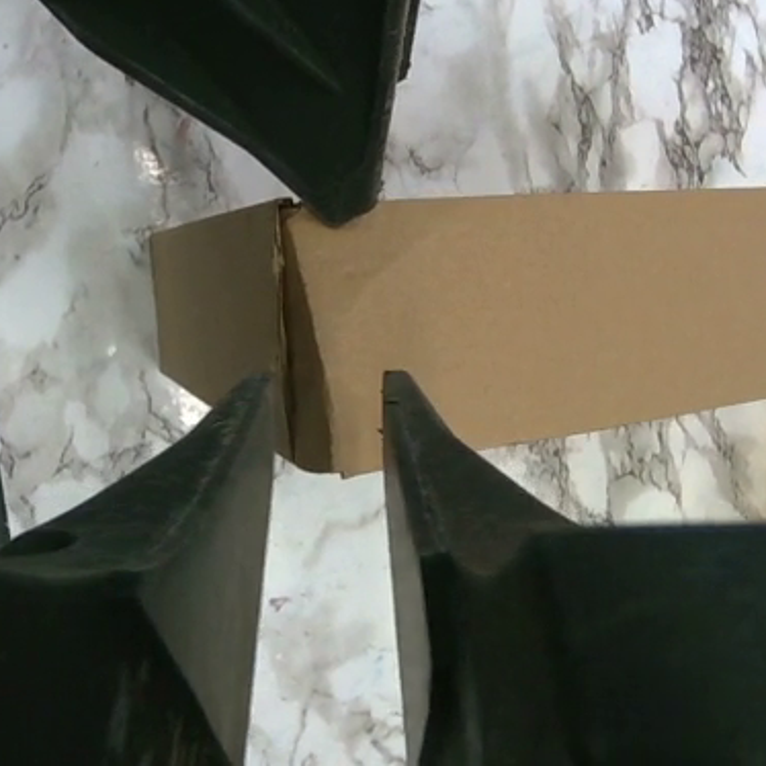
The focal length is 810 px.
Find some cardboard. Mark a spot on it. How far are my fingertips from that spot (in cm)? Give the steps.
Where the fingertips would meet: at (327, 385), depth ≈ 14.9 cm
Cardboard: at (547, 316), depth ≈ 19.7 cm
Ahead = object depth − fingertip depth = 19.7 − 14.9 = 4.8 cm
Right of the fingertips ≈ 5.2 cm
Down from the fingertips ≈ -1.0 cm
Distance = √(ahead² + right² + down²) = √(4.8² + 5.2² + (-1.0)²) = 7.1 cm
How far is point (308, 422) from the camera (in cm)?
17.4
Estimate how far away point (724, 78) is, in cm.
47.0
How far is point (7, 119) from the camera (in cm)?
32.0
